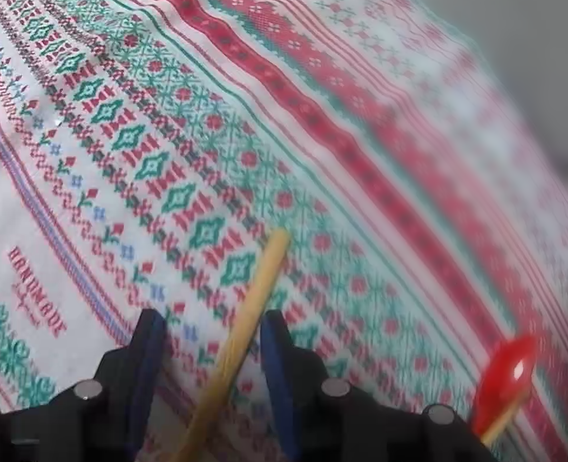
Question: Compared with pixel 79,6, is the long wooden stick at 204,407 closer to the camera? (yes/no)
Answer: Yes

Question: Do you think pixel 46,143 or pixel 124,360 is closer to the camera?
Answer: Pixel 124,360

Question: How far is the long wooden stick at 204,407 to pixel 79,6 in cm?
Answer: 21.4 cm

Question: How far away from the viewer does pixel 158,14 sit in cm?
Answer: 15.7 cm

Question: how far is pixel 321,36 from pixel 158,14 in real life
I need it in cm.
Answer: 8.7 cm

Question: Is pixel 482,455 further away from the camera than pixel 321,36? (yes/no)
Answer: No

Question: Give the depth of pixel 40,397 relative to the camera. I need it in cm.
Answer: 9.4 cm

